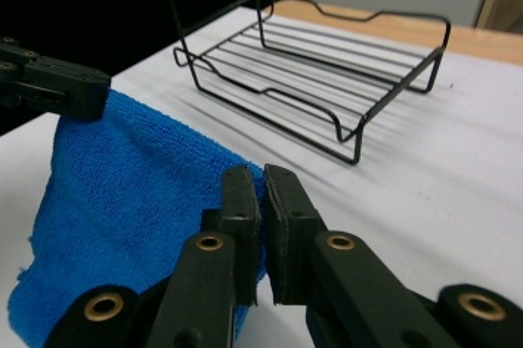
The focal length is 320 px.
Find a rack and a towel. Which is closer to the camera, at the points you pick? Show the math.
Rack: pixel (312, 78), depth ≈ 32.9 cm
Towel: pixel (138, 167), depth ≈ 16.7 cm
Comparison: 16.7 < 32.9
Closer: towel
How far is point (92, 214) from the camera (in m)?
0.180
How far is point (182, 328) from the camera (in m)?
0.047
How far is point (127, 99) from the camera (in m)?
0.172
